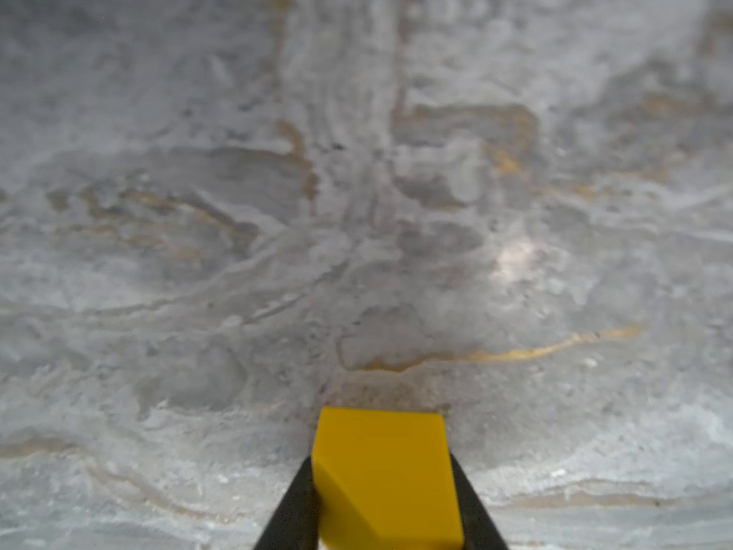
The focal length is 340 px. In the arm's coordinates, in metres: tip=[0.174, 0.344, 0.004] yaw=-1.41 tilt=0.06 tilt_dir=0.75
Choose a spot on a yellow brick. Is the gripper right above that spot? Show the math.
Yellow brick: pixel (383, 509)
Where the gripper would land: (383, 475)
Error right in the image ≈ 0.000 m
Error up in the image ≈ 0.015 m, ignoring height (the point only appears below the landing spot because of the viewpoint)
Image right, in the arm's axes = (cos(yaw), sin(yaw)) = (cos(-1.41), sin(-1.41)) = (0.160, -0.987)
Image up, in the arm's axes = (-sin(yaw), cos(yaw)) = (0.987, 0.160)
Move = error right × image right + error up × image up = 0.000 × (0.160, -0.987) + 0.015 × (0.987, 0.160) = (0.015, 0.002) m
New position = tip + move = (0.174, 0.344) + (0.015, 0.002) = (0.189, 0.346) m
Distance to move = √(0.015² + 0.002²) = 0.015 m
Lined up (within 0.02 m)? 0.015 < 0.02, so yes
